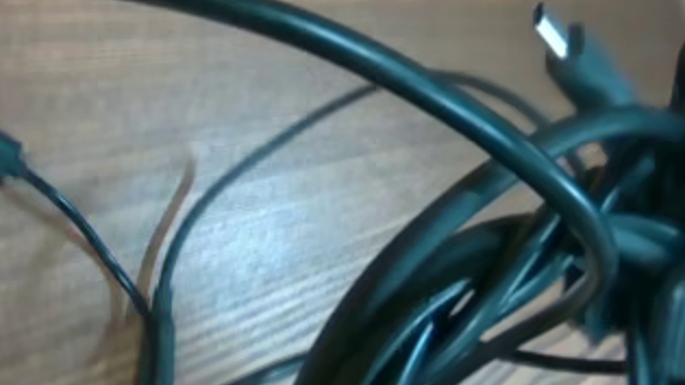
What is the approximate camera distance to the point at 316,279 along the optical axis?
1.009 ft

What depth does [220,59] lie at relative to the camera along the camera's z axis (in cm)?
29.9

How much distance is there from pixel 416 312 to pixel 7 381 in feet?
0.553

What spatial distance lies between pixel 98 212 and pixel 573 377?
0.318 m

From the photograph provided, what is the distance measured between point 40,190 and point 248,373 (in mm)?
104

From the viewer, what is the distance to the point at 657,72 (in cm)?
69.8

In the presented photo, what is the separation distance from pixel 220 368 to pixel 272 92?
0.125m

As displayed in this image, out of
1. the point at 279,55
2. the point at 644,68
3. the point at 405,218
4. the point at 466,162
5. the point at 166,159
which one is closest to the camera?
the point at 166,159

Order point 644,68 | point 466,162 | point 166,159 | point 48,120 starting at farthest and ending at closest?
point 644,68
point 466,162
point 166,159
point 48,120

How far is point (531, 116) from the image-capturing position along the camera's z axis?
487mm

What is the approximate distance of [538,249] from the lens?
0.092 m

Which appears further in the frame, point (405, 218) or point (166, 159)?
point (405, 218)

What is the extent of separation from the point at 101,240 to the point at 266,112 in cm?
10.2

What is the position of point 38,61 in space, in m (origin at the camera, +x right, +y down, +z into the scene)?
(-0.105, -0.045, 0.238)

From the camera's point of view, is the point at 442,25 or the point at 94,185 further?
the point at 442,25

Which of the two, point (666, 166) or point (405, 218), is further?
point (405, 218)

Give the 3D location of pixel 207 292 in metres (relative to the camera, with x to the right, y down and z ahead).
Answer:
(-0.051, 0.038, 0.266)

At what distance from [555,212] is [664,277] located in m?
0.027

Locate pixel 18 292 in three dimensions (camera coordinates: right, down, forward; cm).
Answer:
(-10.1, 3.1, 21.5)

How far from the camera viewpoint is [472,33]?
0.458m

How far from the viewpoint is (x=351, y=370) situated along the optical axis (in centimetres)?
8.2

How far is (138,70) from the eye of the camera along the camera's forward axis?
26.7 cm

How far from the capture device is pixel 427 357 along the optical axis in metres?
0.087
